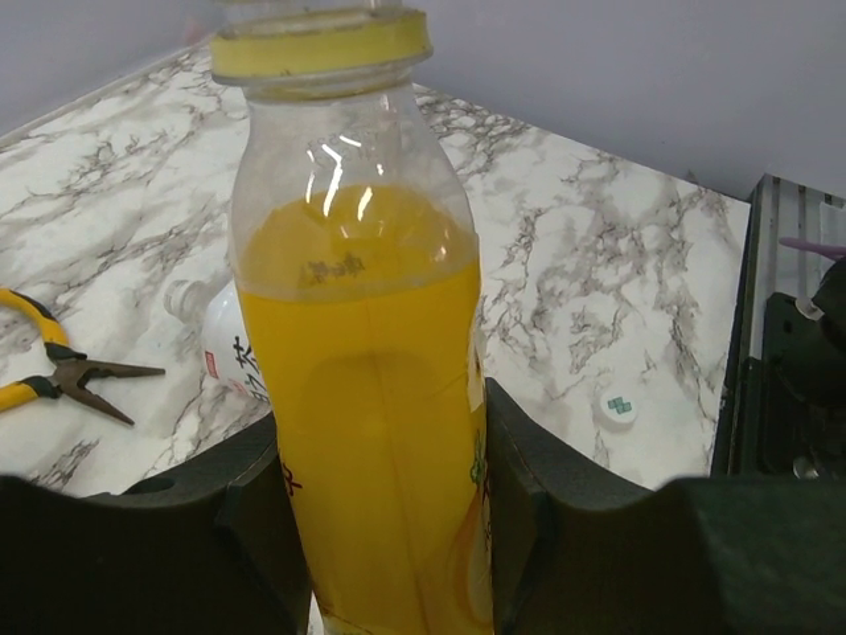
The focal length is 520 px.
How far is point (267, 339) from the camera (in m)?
0.076
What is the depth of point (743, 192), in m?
0.635
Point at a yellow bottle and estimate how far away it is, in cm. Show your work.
Position in the image: (372, 398)
Edges: (246, 328), (478, 305)
Apparent size = √((478 − 246)² + (328 − 305)²) = 233 px
Real size ≈ 3.6 cm
Distance = focal length × real size ÷ apparent size = 520 × 3.6 ÷ 233 = 8.0 cm
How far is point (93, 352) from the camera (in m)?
0.377
